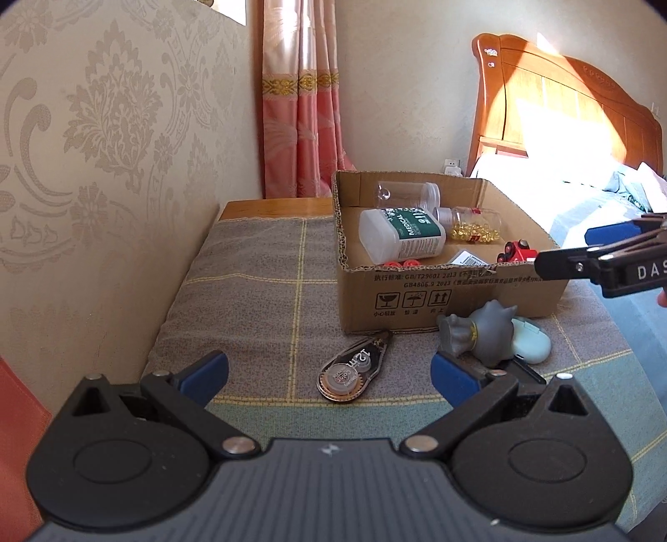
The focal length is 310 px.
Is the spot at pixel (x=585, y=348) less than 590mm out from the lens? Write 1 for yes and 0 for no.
1

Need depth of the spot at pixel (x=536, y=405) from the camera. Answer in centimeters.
6.6cm

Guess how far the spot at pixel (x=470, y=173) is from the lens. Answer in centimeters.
132.5cm

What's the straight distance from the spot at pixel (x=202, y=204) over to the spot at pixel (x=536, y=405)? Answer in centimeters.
46.4cm

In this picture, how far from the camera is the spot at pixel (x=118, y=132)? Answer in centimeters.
19.6cm

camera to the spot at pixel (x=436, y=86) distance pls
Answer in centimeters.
119.2cm

